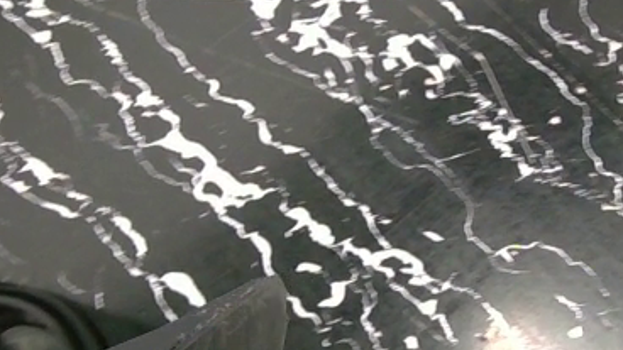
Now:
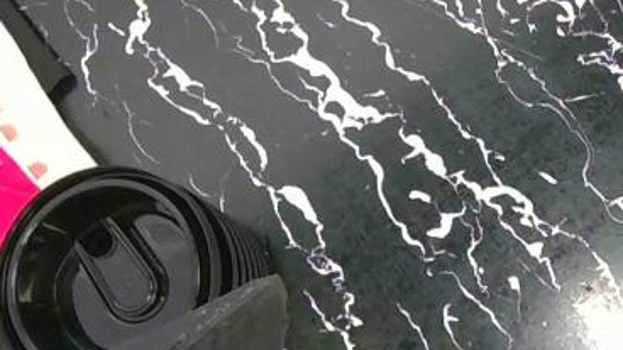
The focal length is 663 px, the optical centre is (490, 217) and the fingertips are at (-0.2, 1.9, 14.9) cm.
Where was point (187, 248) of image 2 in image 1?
out of view
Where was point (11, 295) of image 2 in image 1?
out of view
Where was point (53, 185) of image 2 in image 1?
out of view
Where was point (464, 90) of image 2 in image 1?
[343, 158]
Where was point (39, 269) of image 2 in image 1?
out of view
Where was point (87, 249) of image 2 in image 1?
out of view
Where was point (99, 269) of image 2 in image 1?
out of view
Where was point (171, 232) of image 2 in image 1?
[43, 339]
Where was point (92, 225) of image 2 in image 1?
out of view
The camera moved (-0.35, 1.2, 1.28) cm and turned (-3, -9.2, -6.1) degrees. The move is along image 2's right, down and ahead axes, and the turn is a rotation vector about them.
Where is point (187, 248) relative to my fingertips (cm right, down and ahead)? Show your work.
In image 1: out of view, so can't triangulate
Depth ≈ 26.9 cm
Right of the camera = (x - centre x) * depth / focal length = (187 - 490) * 26.9 / 663 = -12.3 cm
Down from the camera = (y - centre y) * depth / focal length = (248 - 217) * 26.9 / 663 = 1.3 cm
From the fingertips = (right, down, depth) - fingertips = (-12.3, 1.3, 26.9) - (-0.2, 1.9, 14.9) = (-12.1, -0.6, 12.0) cm
Between the fingers? no
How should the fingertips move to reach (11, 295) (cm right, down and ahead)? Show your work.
In image 1: out of view, so can't triangulate
Depth ≈ 25.5 cm
Right of the camera ≈ -18.7 cm
Down from the camera ≈ 3.0 cm
From the fingertips = (right, down, depth) - fingertips = (-18.7, 3.0, 25.5) - (-0.2, 1.9, 14.9) = (-18.5, 1.1, 10.6) cm
Between the fingers? no
